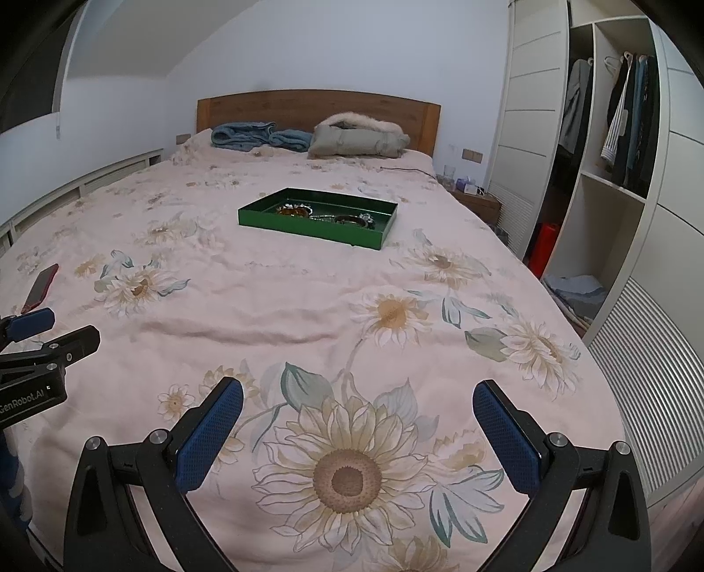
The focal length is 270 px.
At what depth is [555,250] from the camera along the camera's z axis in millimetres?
1152

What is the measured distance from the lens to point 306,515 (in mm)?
143

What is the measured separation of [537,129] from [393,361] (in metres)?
1.72

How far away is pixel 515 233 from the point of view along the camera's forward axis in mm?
1466

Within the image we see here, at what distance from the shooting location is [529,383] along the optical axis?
0.793 feet

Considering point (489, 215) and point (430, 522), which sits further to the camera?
point (489, 215)

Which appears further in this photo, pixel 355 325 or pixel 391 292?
pixel 391 292

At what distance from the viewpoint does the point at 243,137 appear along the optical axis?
138.0 centimetres

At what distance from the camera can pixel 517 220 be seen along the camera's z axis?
56.57 inches

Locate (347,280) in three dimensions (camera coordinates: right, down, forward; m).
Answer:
(-0.014, -0.028, 0.376)

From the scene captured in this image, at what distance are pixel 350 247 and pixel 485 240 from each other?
341 mm

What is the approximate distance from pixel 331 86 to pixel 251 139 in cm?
70.7

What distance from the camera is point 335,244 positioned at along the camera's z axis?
1.535 ft

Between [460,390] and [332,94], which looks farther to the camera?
[332,94]

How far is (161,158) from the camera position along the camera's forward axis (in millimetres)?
1739

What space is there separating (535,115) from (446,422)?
1829 millimetres

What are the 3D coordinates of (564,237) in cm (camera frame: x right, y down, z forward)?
(109.6, -33.2, 110.3)
